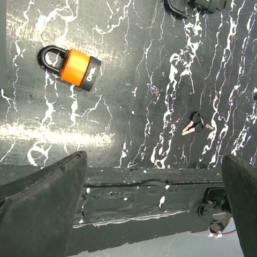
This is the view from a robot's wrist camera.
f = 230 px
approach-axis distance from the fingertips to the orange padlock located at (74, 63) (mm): 175
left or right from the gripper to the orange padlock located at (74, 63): left
